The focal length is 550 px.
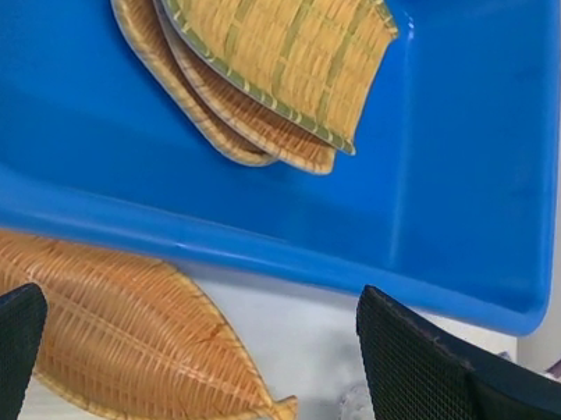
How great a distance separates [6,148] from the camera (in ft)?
1.023

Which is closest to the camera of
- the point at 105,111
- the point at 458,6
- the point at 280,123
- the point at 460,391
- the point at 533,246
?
the point at 460,391

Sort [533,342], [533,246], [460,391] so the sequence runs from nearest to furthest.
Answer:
[460,391] → [533,246] → [533,342]

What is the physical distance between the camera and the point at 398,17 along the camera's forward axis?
612 mm

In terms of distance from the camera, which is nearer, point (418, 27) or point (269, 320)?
point (269, 320)

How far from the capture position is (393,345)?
11.7cm

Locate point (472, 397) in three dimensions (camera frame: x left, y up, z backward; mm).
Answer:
(-28, -27, -82)

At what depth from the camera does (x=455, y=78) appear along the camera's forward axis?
0.592 meters

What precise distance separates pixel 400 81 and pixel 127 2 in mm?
346

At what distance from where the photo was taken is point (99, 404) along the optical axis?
1.063ft

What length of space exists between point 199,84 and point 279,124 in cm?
7.7

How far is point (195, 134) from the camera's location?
0.413 m

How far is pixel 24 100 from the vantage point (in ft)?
1.056

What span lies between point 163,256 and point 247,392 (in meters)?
0.194

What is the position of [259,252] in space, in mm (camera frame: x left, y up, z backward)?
(11, -21, -267)

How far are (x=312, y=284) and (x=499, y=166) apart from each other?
31.7cm

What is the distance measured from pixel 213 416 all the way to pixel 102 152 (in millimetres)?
195

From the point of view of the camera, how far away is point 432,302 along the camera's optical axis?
375mm

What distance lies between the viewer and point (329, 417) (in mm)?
506

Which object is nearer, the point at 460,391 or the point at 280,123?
the point at 460,391

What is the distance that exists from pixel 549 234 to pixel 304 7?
0.291m

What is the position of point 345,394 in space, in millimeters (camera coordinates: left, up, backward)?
(-62, -176, -524)

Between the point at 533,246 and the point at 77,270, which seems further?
the point at 533,246
